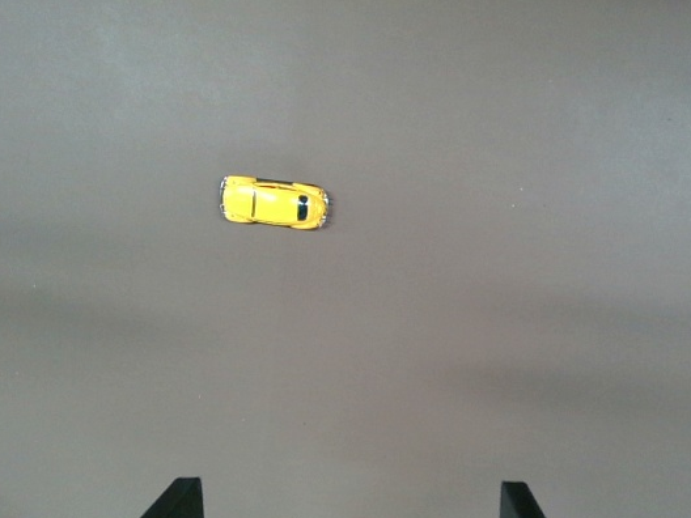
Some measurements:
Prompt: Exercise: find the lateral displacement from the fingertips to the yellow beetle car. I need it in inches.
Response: left 5.0

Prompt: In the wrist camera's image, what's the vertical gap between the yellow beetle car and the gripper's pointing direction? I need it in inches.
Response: up 5.0

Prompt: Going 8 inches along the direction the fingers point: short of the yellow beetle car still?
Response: yes

